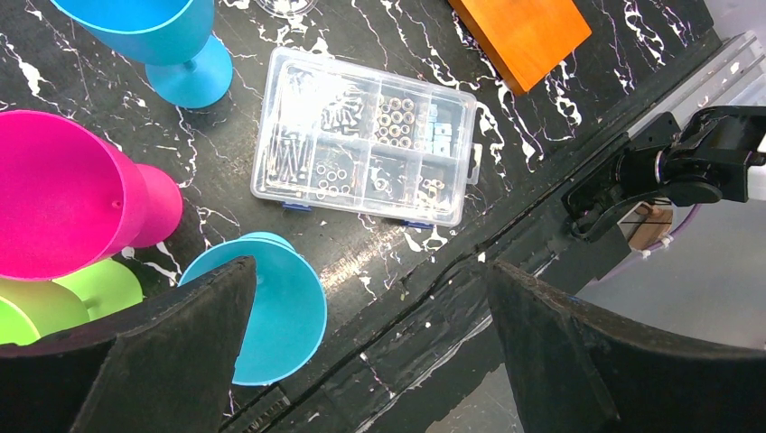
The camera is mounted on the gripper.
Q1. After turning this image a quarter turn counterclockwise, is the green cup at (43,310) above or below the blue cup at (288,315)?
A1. below

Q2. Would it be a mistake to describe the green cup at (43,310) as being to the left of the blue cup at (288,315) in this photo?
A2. no

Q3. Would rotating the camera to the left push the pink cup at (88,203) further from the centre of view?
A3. no

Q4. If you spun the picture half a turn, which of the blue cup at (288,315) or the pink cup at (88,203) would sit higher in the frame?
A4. the blue cup

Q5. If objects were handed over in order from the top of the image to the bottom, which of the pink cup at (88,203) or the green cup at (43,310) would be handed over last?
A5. the green cup

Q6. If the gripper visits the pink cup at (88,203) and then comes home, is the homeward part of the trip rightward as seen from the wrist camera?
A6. yes

